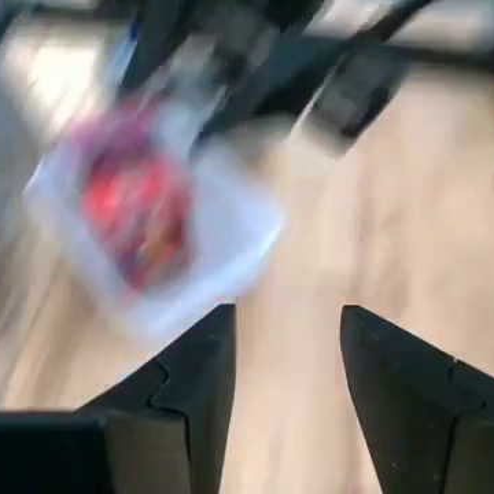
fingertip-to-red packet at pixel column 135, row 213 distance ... 25.8 cm
